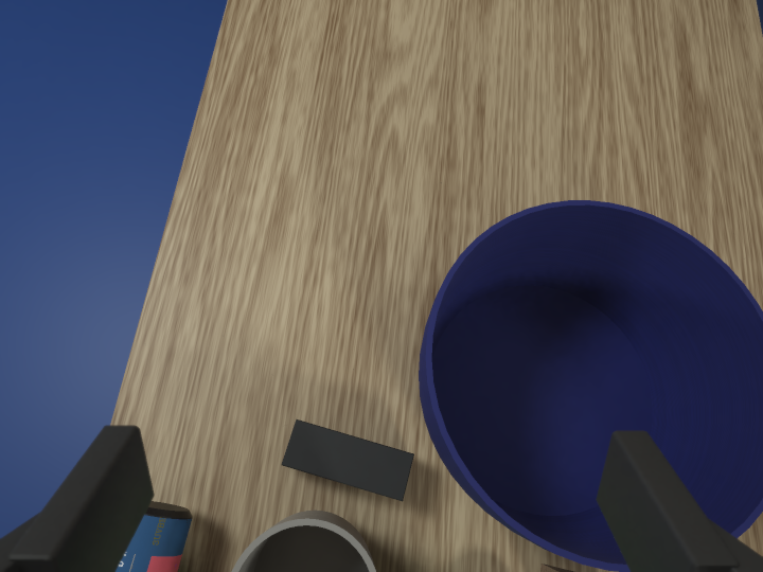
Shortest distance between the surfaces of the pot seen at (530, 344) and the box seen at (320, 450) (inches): 0.7 inches
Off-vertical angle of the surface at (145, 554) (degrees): 71°
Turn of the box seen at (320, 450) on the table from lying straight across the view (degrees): 16°
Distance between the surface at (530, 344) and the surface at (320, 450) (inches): 8.4 inches
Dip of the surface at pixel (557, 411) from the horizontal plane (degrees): 0°
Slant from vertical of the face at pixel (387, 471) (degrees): 90°
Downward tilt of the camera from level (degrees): 70°
